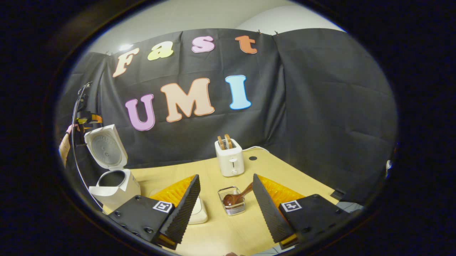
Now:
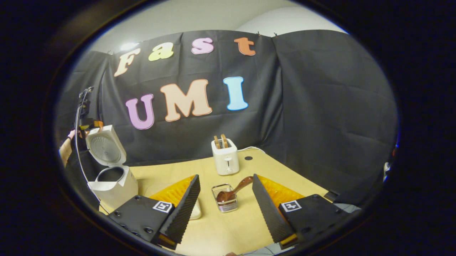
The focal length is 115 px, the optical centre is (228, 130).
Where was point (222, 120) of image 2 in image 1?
[225, 119]
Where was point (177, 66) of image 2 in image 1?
[177, 65]
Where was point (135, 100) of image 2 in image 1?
[135, 101]
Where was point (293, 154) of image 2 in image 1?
[297, 153]
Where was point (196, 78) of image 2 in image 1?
[197, 76]
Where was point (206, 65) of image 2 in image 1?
[207, 63]
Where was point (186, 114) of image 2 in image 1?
[187, 114]
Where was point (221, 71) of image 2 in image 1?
[223, 69]
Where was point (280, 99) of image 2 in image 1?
[283, 98]
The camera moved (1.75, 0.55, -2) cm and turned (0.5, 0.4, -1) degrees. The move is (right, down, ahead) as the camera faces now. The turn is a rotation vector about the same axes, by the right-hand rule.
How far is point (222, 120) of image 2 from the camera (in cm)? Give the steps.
In image 1: (225, 119)
Lens distortion: small
Corrected for the turn = (225, 119) rotated by (-0.5, -0.4, 1) degrees = (224, 120)
Parallax in x = 224 - 222 = 2 px, too small to triangulate
Depth by eye ≈ 89.2 cm
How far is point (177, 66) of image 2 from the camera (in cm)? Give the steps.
In image 1: (177, 65)
Lens distortion: too large to triangulate
Depth by eye ≈ 70.8 cm
